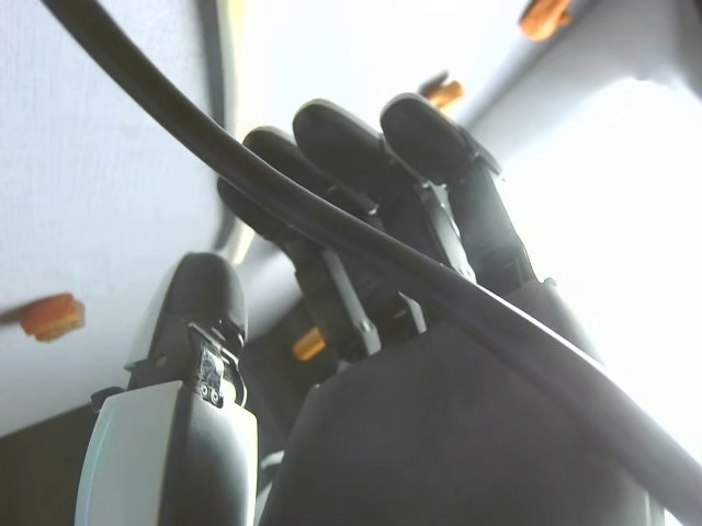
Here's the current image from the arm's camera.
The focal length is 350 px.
Operator: I want to know how far the spot at pixel (267, 345) is from the camera. No need to be exact.
Robot: 90 cm
Operator: What is the depth value of the spot at pixel (56, 389)? No need to be exact.
Robot: 50 cm
Operator: If you measured straight from the spot at pixel (89, 125) to the spot at pixel (436, 72) with a ruler, what would you get? No need to be exact.
Robot: 29 cm
